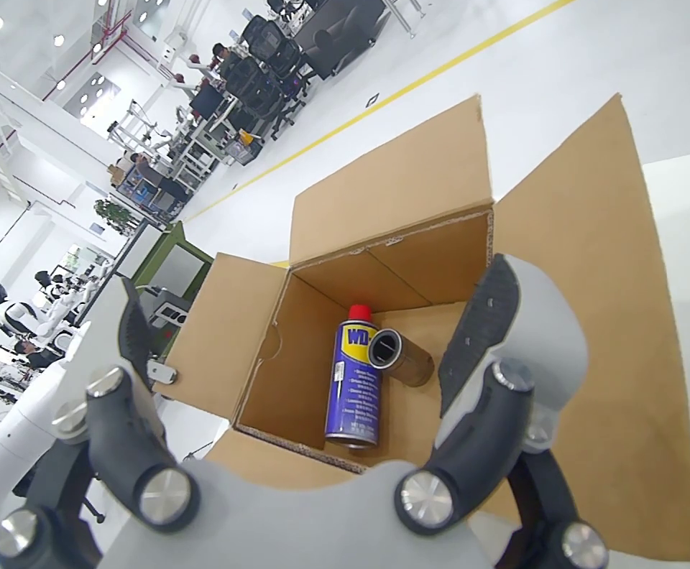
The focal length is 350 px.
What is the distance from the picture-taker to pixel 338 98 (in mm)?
3184

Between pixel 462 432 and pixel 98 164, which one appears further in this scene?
pixel 98 164

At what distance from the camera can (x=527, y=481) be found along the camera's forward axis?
8.0 centimetres

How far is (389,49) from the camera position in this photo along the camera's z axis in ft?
9.746

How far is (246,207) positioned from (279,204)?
2.407 ft

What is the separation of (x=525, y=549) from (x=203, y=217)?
4733mm

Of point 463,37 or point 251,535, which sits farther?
point 463,37

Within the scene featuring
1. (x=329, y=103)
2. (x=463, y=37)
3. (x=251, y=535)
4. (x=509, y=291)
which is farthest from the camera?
(x=329, y=103)

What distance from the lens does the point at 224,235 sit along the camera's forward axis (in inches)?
132.01

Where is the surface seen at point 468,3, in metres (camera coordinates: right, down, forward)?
(0.906, -2.030, 2.310)

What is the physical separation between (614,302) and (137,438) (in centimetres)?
21.5

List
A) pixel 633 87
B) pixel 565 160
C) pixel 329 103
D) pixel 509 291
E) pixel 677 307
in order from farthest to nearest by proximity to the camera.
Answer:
pixel 329 103 > pixel 633 87 > pixel 677 307 > pixel 565 160 > pixel 509 291

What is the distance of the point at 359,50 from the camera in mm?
3501

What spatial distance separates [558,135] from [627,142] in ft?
4.365

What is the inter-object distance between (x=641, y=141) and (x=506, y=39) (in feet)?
3.872

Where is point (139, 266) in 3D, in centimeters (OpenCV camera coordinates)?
(-110.9, -10.0, 172.3)

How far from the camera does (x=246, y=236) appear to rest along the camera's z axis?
2.917m

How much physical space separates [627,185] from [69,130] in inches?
271.39

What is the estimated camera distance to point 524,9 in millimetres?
1795

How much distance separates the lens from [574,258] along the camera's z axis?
0.680ft

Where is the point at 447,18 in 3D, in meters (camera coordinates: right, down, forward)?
(0.785, -2.022, 2.445)

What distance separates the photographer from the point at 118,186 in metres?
4.925
